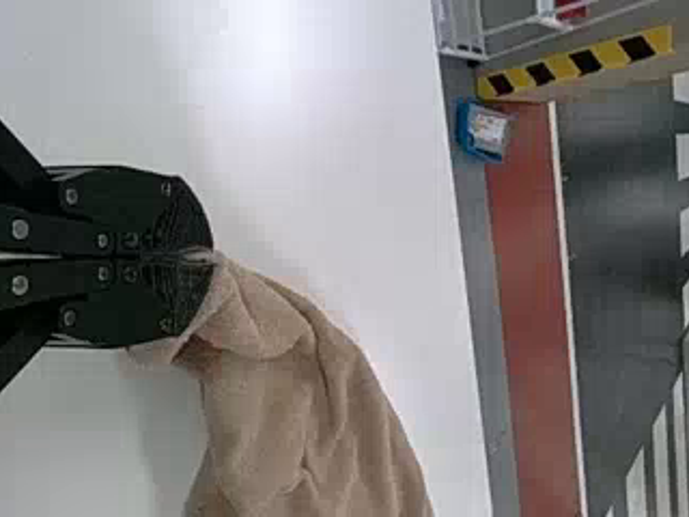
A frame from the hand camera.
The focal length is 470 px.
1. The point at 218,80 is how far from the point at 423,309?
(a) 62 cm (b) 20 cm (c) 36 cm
(c) 36 cm
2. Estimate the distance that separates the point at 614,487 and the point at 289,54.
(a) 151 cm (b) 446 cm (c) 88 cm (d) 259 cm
(b) 446 cm
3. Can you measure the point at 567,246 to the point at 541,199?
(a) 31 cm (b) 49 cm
(b) 49 cm
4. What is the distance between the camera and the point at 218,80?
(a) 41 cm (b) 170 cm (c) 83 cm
(a) 41 cm
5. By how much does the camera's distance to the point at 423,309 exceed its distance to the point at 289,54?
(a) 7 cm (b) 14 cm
(b) 14 cm
